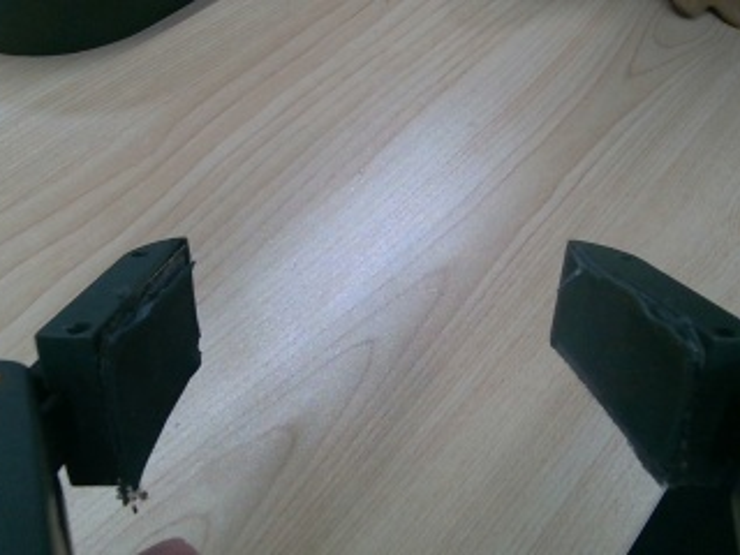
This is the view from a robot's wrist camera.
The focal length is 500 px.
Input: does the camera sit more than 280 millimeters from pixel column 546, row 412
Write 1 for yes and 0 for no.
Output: 0
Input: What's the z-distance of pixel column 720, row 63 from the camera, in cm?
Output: It's about 25.0 centimeters away.
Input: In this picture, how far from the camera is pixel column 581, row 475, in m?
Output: Depth: 0.165 meters.
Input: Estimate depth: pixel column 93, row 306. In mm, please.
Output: I'd estimate 77 millimeters.
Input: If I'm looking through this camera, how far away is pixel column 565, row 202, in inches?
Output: That's 8.3 inches.
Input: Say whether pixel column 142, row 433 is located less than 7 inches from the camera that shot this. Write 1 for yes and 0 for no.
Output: 1
